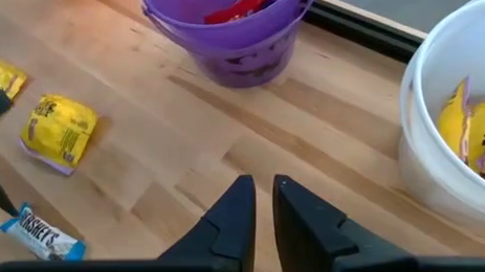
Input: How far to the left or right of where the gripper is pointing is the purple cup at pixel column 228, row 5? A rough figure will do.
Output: left 2 centimetres
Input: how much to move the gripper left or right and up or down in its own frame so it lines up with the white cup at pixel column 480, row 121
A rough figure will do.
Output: right 18 centimetres, down 3 centimetres
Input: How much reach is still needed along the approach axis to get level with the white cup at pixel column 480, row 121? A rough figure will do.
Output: 15 centimetres
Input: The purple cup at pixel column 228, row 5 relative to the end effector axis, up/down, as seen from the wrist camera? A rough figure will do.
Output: up 5 centimetres
